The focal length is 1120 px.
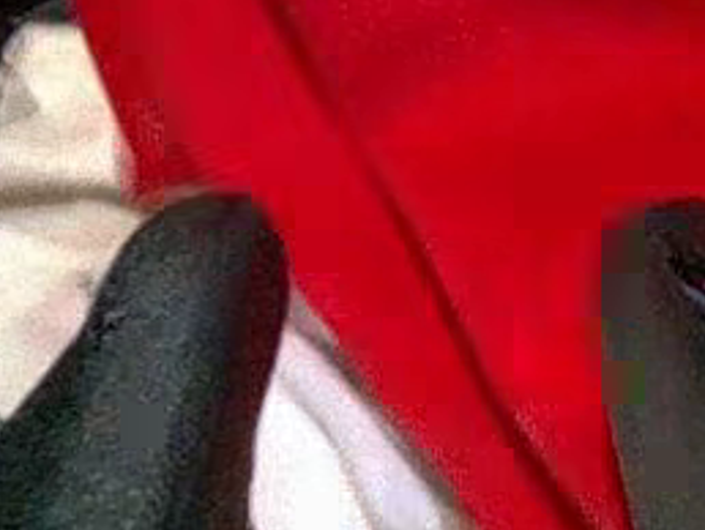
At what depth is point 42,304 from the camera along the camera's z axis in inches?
11.37

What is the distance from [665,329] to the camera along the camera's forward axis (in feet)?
0.27

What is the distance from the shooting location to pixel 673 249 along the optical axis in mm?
84

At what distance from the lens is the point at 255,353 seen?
0.08 m

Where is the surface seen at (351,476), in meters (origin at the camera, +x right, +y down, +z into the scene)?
(0.000, 0.030, 0.161)

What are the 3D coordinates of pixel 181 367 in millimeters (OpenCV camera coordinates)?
(-11, 6, 70)

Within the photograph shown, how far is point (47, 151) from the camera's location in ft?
1.25

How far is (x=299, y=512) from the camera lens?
166 millimetres

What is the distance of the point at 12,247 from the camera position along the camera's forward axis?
0.35 metres

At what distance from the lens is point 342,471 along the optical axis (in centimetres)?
16.2

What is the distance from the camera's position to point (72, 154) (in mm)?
369
